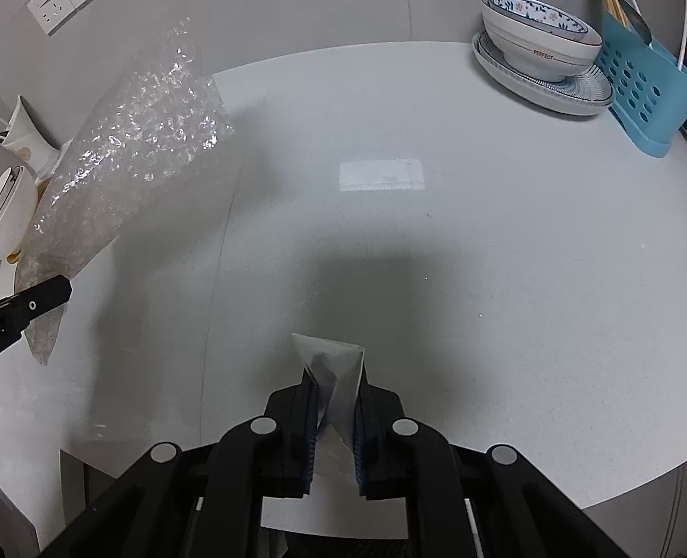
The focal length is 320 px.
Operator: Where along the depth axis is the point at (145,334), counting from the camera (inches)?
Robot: The depth is 9.6 inches.
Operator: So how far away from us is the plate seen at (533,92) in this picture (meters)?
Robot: Estimated at 0.249 meters.
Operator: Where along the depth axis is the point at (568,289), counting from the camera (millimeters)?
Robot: 203 millimeters, roughly.
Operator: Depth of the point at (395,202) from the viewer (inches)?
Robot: I'd estimate 10.0 inches.
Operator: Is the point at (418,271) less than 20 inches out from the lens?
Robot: yep
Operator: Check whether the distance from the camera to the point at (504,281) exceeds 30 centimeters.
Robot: nope
